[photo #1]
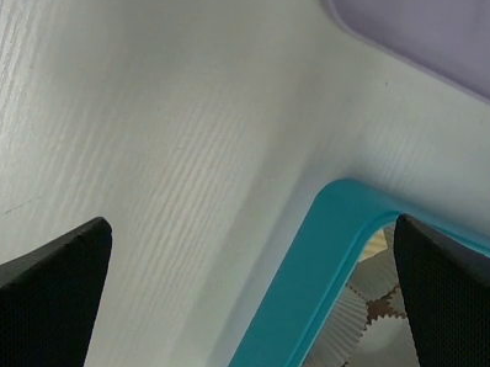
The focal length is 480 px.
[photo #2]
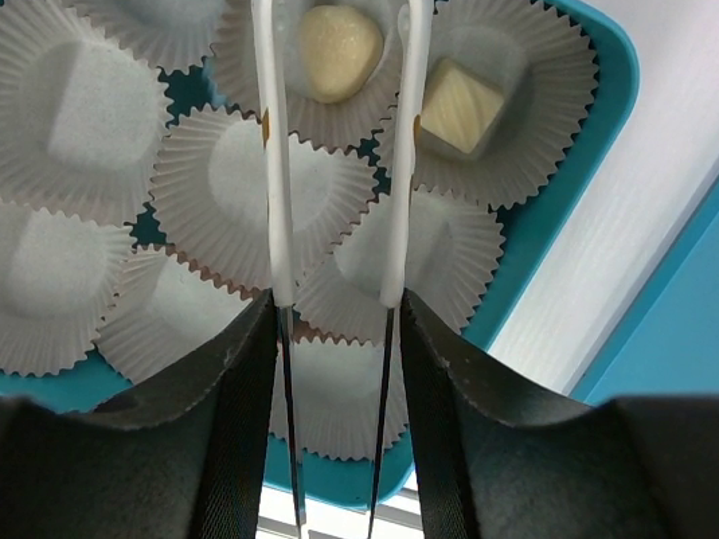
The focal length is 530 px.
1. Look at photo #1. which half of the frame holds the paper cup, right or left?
right
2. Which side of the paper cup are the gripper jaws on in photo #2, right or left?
right
